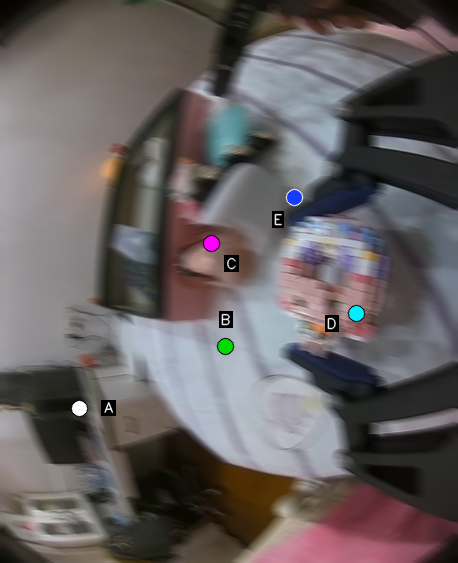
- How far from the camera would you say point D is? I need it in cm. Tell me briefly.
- Estimated at 7.4 cm.
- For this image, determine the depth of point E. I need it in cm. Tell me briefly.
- Its depth is about 14.9 cm.
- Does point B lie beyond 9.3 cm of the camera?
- yes
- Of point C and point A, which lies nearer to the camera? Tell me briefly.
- Going with point C.
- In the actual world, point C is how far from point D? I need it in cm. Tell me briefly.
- approx 11.2 cm
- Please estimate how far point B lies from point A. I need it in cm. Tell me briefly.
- approx 120.8 cm
